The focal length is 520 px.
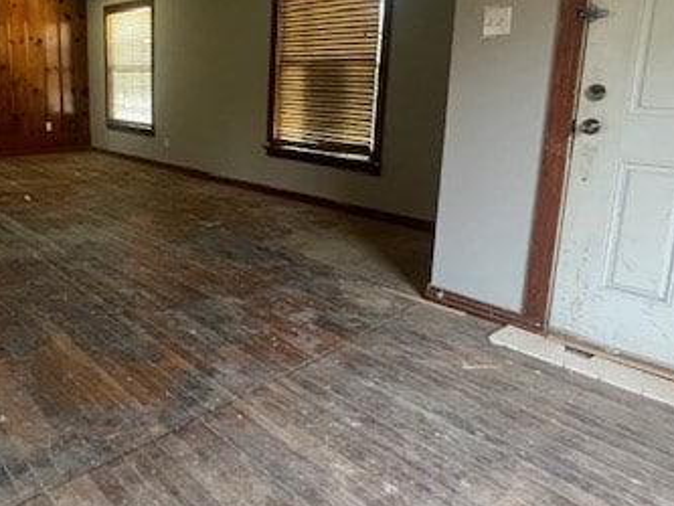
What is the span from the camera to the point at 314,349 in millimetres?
2378

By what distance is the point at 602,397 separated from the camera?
2.32 meters

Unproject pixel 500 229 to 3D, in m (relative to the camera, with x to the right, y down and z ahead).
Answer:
(0.73, -0.14, 2.74)

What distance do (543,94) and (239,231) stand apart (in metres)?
2.27

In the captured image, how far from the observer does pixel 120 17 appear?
246 inches

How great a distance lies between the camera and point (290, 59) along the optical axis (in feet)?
15.5

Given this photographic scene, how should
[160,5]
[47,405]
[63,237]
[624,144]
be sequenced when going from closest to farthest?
[47,405], [624,144], [63,237], [160,5]

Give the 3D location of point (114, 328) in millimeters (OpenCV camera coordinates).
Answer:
(-1024, 347, 2312)

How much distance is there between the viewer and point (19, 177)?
5.17 metres

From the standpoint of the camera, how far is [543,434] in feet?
6.72

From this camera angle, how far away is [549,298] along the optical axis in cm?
270

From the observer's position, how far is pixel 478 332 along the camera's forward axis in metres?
2.73

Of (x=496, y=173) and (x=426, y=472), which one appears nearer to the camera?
(x=426, y=472)

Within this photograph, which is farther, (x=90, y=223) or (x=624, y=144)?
(x=90, y=223)

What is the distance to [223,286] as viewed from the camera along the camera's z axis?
2916 millimetres

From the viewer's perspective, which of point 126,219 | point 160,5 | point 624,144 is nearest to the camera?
point 624,144

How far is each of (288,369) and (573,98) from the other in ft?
5.41

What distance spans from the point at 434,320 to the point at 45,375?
70.7 inches

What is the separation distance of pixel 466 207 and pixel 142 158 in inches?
196

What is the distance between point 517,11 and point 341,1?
7.46 feet

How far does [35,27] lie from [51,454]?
6747 millimetres

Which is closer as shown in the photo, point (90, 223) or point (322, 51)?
point (90, 223)

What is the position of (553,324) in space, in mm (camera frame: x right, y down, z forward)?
(924, 290, 2726)
